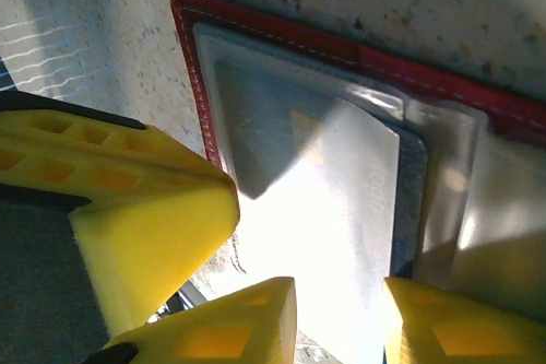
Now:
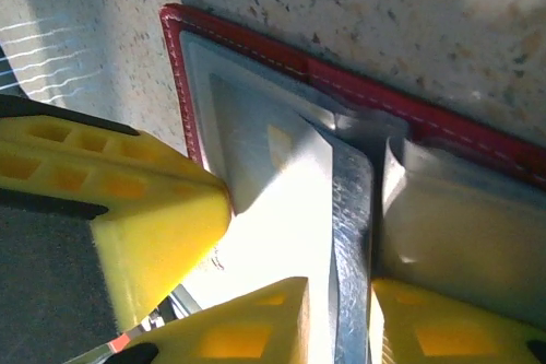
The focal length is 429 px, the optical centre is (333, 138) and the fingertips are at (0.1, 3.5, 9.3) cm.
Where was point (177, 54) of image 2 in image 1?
[191, 48]
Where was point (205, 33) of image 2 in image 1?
[227, 23]
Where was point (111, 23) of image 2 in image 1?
[117, 18]
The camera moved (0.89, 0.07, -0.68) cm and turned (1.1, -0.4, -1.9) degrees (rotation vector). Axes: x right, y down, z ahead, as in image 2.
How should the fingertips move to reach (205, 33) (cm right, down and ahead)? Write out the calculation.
Same point in image 1: (227, 23)
Lens distortion: small
Without the rotation = (227, 23) rotated by (-1.1, 0.4, 1.9) degrees = (234, 29)
Shift in x = 234 - 205 = 29 px
Pixels from centre = 234 - 333 = -99 px
Depth = (focal length * move right - pixels from centre * move ahead) / shift = (429 * 0.89 - (-99) * (-0.68)) / 29 = (381.81 - 67.32) / 29 = 314.49 / 29 = 10.8 cm
Right of the camera = (x - centre x) * depth / focal length = (205 - 333) * 10.8 / 429 = -3.2 cm
Down from the camera = (y - centre y) * depth / focal length = (33 - 138) * 10.8 / 429 = -2.6 cm
Offset = (right, down, depth) - fingertips = (-3.2, -2.6, 10.8) - (0.1, 3.5, 9.3) = (-3.3, -6.1, 1.5) cm
Would closing now pinch that exact spot? no
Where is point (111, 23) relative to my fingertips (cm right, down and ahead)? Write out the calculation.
Same point in image 1: (117, 18)
Lens distortion: small
Without the rotation = (117, 18) rotated by (-1.1, 0.4, 1.9) degrees = (126, 20)
Shift in x = 126 - 111 = 15 px
Pixels from centre = 126 - 333 = -207 px
Depth = (focal length * move right - pixels from centre * move ahead) / shift = (429 * 0.89 - (-207) * (-0.68)) / 15 = (381.81 - 140.76) / 15 = 241.05 / 15 = 16.1 cm
Right of the camera = (x - centre x) * depth / focal length = (111 - 333) * 16.1 / 429 = -8.3 cm
Down from the camera = (y - centre y) * depth / focal length = (23 - 138) * 16.1 / 429 = -4.3 cm
Offset = (right, down, depth) - fingertips = (-8.3, -4.3, 16.1) - (0.1, 3.5, 9.3) = (-8.4, -7.8, 6.8) cm
Would closing now pinch that exact spot? no
